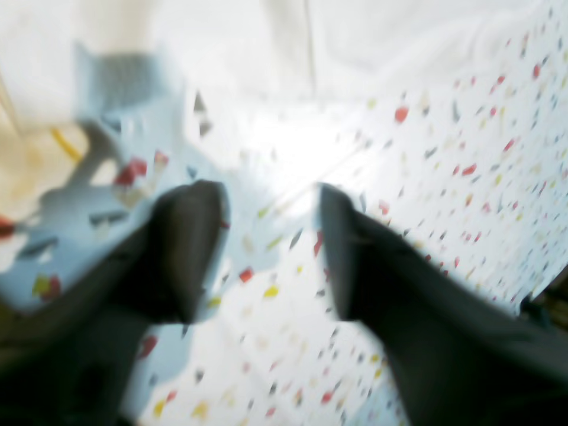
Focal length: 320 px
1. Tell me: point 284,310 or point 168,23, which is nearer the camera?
point 168,23
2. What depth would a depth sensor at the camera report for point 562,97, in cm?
33.6 centimetres
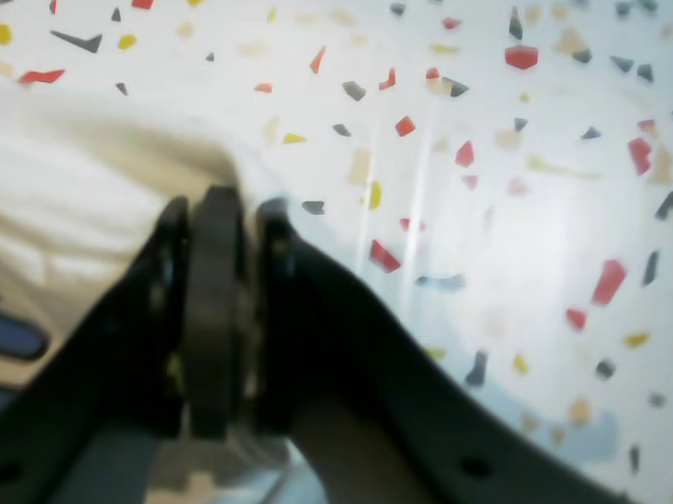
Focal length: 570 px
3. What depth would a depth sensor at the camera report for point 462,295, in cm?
22.8 centimetres
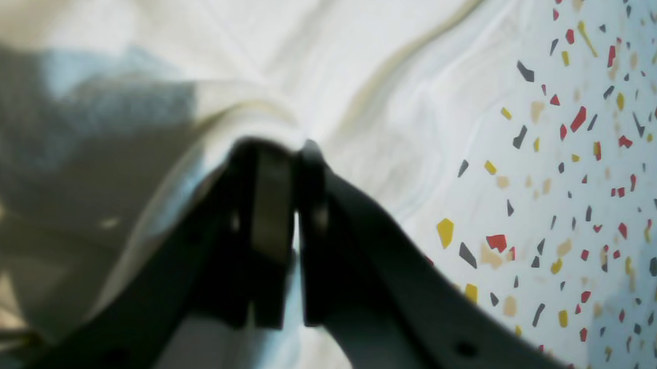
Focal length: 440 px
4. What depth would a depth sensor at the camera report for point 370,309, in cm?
7.4 centimetres
